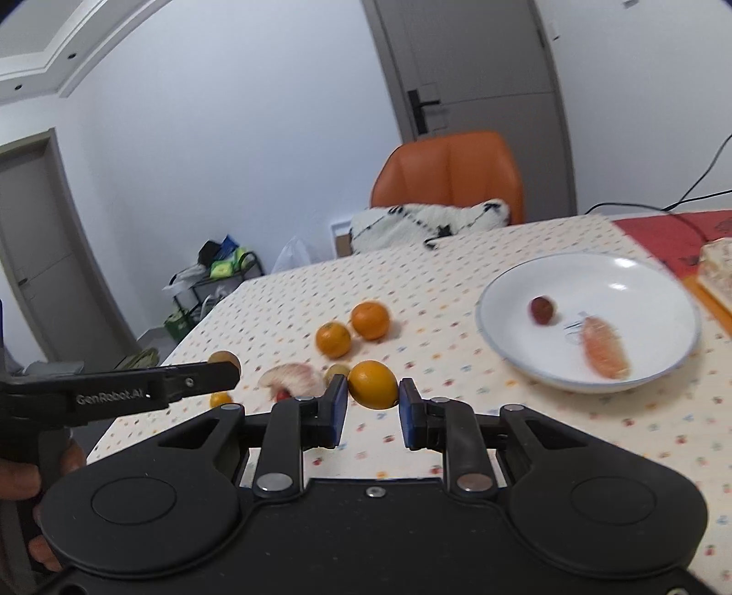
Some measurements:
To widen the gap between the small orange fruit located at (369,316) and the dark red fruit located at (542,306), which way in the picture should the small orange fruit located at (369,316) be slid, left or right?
Left.

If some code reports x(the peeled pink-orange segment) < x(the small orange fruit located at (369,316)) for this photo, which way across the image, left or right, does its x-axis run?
Left.

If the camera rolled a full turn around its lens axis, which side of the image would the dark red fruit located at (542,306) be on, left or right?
Right.

